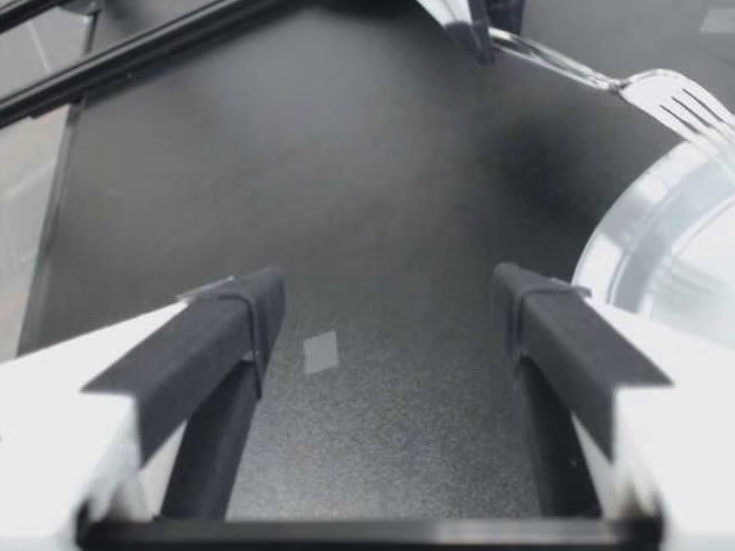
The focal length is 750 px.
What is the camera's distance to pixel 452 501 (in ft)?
1.041

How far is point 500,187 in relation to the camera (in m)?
0.402

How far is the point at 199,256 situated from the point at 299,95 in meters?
0.136

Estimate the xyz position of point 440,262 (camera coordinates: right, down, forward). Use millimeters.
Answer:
(38, -7, 390)

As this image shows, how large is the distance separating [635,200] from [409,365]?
5.24 inches

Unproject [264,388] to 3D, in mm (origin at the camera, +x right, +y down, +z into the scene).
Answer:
(-53, 59, 389)

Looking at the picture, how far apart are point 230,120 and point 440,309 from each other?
0.243 meters

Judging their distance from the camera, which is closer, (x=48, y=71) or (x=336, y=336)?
(x=336, y=336)

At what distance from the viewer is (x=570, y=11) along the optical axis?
0.457m

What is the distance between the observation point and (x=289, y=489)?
0.350 meters

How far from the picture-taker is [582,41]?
17.24 inches

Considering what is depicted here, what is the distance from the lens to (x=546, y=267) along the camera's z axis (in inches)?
14.29

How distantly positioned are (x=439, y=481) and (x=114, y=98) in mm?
442

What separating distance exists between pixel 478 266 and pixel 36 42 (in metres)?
0.547

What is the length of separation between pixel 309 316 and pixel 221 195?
0.428ft

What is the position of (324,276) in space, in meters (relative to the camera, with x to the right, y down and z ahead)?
(-0.024, 0.001, 0.416)

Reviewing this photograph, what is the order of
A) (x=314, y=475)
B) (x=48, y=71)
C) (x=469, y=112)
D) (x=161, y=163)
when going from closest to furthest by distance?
(x=314, y=475) < (x=469, y=112) < (x=161, y=163) < (x=48, y=71)

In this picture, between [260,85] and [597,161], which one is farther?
[260,85]

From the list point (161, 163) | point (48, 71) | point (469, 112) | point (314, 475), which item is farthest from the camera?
point (48, 71)

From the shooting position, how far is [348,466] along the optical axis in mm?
345

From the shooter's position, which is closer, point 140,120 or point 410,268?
point 410,268

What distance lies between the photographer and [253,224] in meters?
0.462

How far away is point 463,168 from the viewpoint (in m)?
0.420
